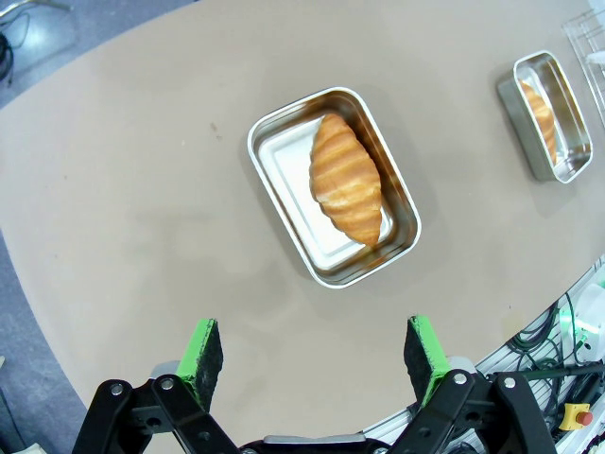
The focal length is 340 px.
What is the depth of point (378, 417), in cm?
40.9
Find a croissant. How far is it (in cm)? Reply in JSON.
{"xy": [345, 179], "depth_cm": 33.9}
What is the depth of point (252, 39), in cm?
35.7
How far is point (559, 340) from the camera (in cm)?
59.3
